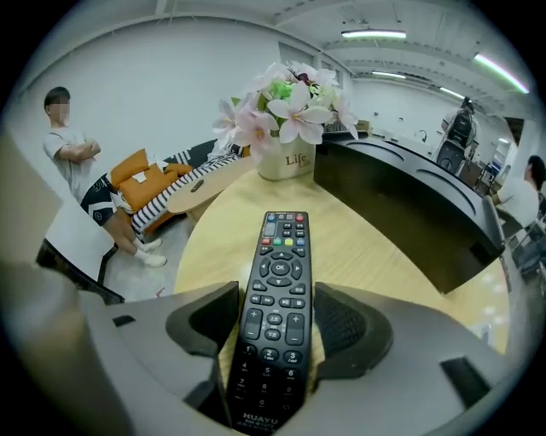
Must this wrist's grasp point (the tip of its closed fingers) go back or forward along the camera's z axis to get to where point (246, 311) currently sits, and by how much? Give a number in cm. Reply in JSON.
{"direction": "back", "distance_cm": 2.7}

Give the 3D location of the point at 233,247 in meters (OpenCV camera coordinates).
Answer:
(-0.047, 0.032, 0.141)

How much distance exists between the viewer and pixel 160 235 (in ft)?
4.04

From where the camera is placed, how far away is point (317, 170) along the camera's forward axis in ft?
0.63

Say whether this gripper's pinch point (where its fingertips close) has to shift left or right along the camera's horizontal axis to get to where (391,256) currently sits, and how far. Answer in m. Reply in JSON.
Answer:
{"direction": "right", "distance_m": 0.129}

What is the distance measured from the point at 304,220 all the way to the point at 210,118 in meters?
2.21

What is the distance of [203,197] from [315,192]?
79.2 centimetres

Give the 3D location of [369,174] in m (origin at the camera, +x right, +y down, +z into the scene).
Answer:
(0.105, -0.050, 0.119)

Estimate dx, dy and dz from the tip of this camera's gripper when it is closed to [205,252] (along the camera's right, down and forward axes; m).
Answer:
(-0.075, -0.013, 0.033)

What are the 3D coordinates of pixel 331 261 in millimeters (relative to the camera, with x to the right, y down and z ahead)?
(55, 40, 115)

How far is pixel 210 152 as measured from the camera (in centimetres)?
165.7

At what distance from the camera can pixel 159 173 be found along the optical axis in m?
1.16

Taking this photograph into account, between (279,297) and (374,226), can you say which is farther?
(374,226)

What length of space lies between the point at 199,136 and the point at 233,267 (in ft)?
7.00

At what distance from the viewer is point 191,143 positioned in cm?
148.6

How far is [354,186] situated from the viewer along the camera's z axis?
14.5 cm

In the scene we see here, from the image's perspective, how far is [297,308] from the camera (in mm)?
78

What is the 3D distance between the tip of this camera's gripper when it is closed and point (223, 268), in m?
0.05

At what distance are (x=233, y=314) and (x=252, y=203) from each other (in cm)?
14.9

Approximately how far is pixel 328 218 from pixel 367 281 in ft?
0.27

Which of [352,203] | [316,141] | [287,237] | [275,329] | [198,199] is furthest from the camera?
[198,199]

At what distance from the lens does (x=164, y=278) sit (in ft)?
2.80

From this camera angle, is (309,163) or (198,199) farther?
(198,199)

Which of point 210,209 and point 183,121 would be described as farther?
point 183,121

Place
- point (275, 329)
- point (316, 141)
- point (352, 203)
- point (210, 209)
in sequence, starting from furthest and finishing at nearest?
point (210, 209)
point (352, 203)
point (316, 141)
point (275, 329)

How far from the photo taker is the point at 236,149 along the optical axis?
1538mm

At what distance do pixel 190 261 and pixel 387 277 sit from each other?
0.700ft
